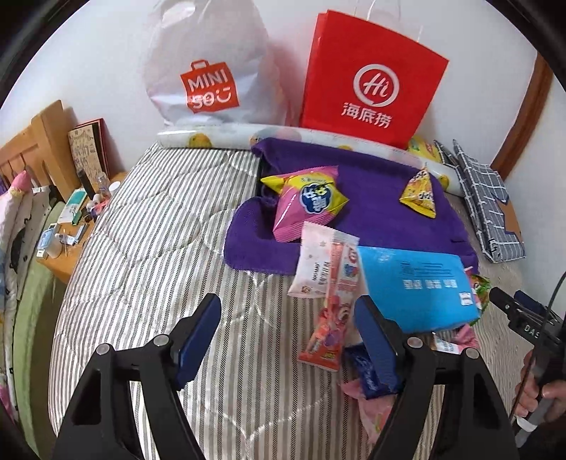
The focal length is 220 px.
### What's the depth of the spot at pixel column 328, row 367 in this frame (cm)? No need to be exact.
17

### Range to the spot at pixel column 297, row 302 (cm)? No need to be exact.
21

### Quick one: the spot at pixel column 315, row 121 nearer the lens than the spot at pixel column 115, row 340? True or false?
false

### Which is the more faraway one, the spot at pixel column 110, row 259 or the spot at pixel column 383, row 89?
spot at pixel column 383, row 89

